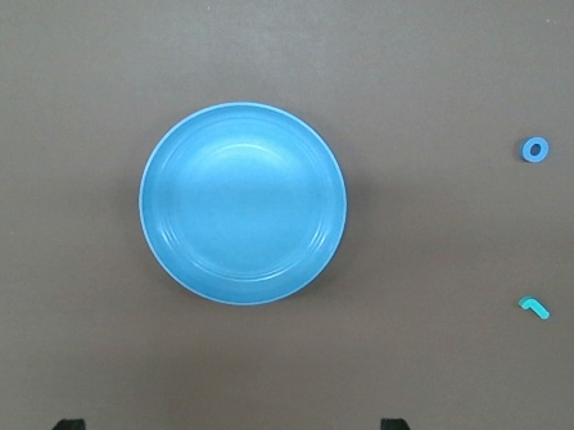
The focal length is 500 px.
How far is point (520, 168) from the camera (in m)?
0.49
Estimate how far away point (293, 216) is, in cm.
49.7
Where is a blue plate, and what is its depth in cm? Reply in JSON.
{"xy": [243, 204], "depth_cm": 49.6}
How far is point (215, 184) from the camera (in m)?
0.49
